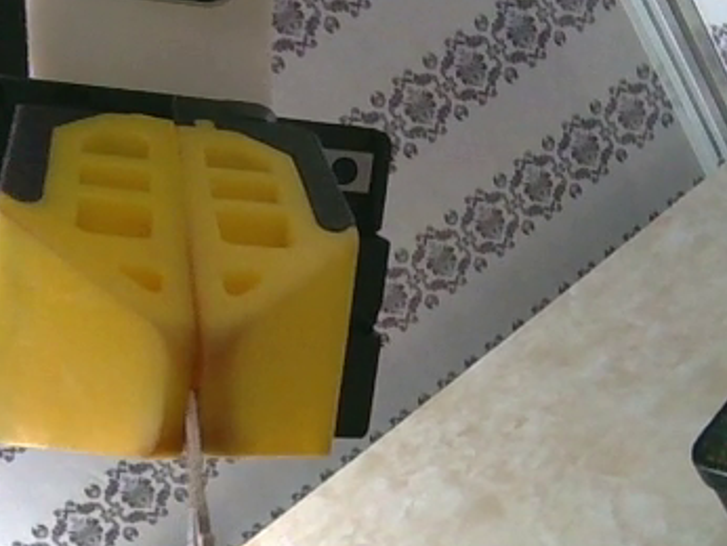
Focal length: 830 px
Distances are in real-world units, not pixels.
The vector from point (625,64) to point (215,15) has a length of 74.9 centimetres.
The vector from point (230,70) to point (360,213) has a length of 4.3 centimetres.
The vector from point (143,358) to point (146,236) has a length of 2.1 centimetres.
